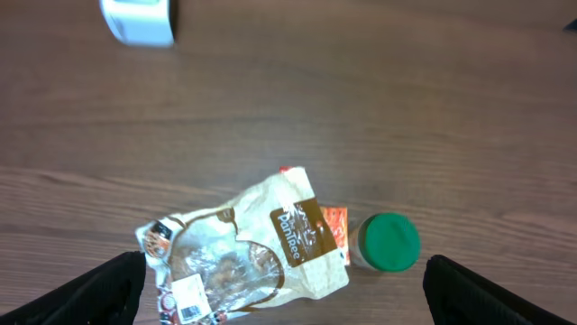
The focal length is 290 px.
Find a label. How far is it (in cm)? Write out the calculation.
Position in the image: (187, 293)
Edge pixels: (176, 304), (206, 294)
Size in the image = sqrt((206 - 176)**2 + (304 - 294)**2) = 32 px
Physical size ~ 3.6 cm
Distance from the camera = focal length * physical size / size in the image = 290 * 3.6 / 32 = 32.6 cm
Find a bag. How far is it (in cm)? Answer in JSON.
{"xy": [243, 257], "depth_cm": 34.5}
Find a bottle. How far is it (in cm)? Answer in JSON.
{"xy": [389, 243], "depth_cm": 32.8}
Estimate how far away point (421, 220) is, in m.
0.423
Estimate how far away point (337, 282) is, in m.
0.346
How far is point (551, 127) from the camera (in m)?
0.493
